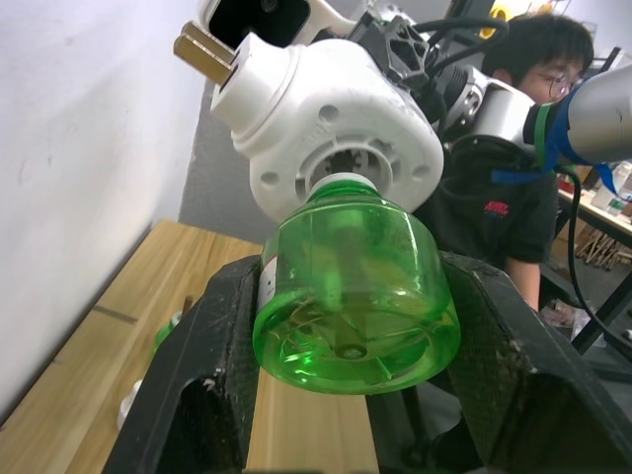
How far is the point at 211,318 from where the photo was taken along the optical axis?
2.68 inches

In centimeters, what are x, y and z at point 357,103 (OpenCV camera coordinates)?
(1.2, -3.5, 10.4)

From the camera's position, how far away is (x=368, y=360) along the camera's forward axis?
82 millimetres

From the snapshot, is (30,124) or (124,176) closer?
(30,124)

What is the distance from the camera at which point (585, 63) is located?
0.86 m

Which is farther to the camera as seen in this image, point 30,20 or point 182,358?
point 30,20

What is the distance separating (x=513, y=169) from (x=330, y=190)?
264 millimetres

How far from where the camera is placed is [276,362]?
3.18 inches

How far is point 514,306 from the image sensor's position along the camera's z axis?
67 mm

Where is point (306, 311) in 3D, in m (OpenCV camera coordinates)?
(-0.001, 0.014, 0.071)

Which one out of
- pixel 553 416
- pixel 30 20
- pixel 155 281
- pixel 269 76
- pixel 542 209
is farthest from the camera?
pixel 542 209

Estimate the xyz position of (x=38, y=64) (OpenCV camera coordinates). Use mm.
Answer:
(-185, -113, 261)

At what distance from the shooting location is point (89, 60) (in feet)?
1.05

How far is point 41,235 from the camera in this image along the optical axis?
314 mm

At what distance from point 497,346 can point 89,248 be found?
1.410ft

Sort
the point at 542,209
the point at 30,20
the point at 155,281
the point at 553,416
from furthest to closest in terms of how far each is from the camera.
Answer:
the point at 542,209 → the point at 155,281 → the point at 30,20 → the point at 553,416

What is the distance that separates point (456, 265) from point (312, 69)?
6.4 cm

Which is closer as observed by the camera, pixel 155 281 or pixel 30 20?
pixel 30 20

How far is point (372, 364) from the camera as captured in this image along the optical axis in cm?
8.3

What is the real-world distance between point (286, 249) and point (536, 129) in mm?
289

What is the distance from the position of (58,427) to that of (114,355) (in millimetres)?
71

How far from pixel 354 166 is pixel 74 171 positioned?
1.026 feet

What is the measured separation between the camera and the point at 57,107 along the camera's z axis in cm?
29.3
